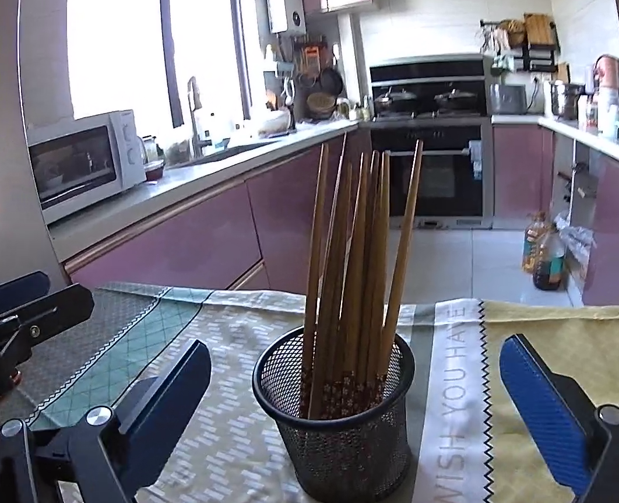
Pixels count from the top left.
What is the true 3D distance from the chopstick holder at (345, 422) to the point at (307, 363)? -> 7.0 centimetres.
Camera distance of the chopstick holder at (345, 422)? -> 14.9 centimetres.
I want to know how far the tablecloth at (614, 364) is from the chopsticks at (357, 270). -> 25.0 centimetres.
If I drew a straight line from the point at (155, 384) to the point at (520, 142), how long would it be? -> 237.9 centimetres.
